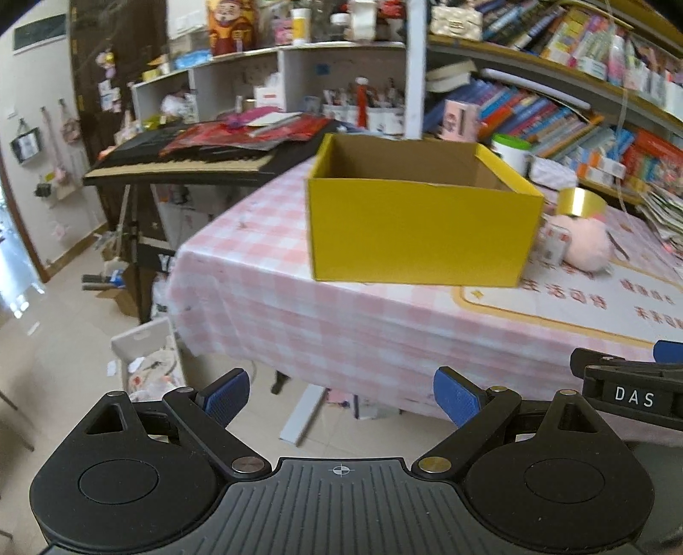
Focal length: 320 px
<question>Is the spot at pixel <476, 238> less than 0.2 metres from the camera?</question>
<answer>no</answer>
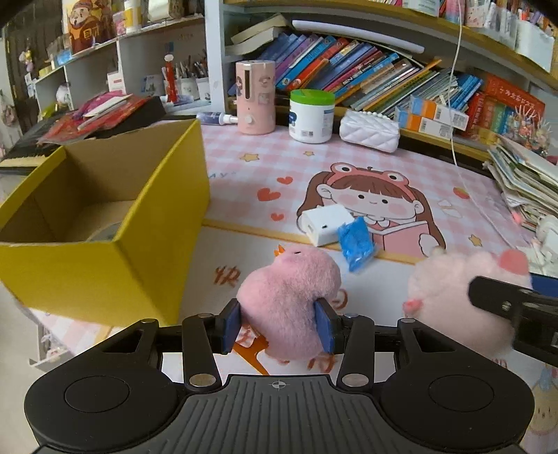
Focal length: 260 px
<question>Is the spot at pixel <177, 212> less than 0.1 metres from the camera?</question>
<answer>no</answer>
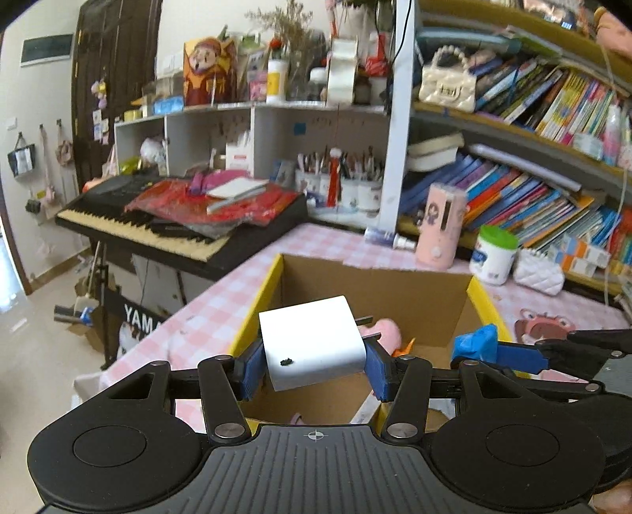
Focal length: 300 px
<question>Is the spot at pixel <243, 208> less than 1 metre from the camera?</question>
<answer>yes</answer>
